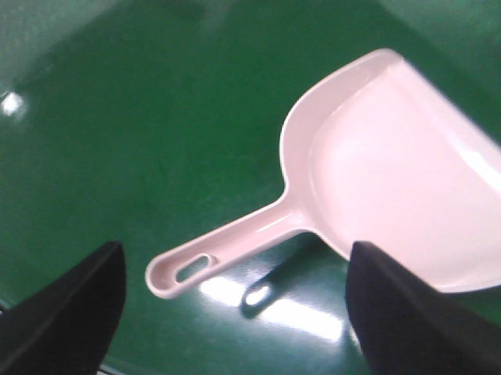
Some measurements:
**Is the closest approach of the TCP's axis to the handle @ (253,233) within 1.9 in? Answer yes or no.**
no

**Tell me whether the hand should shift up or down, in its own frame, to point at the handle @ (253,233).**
down

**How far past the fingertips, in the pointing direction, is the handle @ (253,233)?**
15.3 cm

